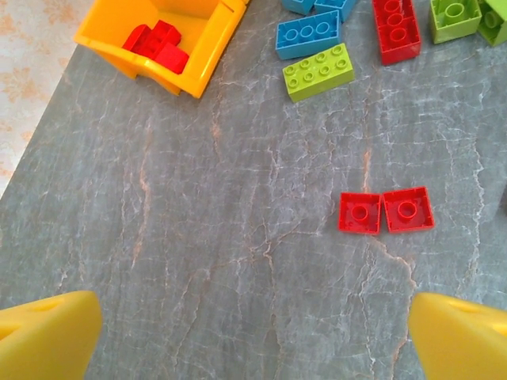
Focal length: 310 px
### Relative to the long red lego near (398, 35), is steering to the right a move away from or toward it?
Toward

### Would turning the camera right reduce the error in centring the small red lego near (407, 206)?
Yes

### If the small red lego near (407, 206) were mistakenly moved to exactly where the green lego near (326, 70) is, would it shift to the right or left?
Left

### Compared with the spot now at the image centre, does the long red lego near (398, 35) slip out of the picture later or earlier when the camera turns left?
Earlier

